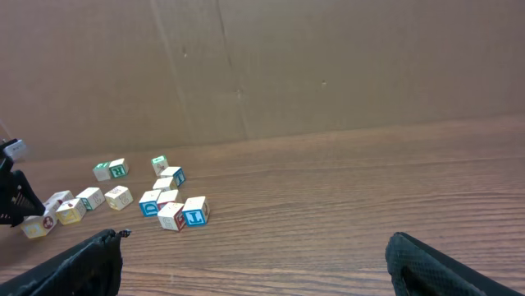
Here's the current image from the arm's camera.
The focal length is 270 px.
would 0.2 m of forward travel leave the gripper short of the blue-lettered cube @ x=195, y=210
Answer yes or no. Yes
Along the gripper's forward direction, how far do the fingertips have left to the pale wooden cube @ x=170, y=214? 0.238 m
How far should you strafe to line up with the pale wooden cube @ x=170, y=214? Left by 0.132 m
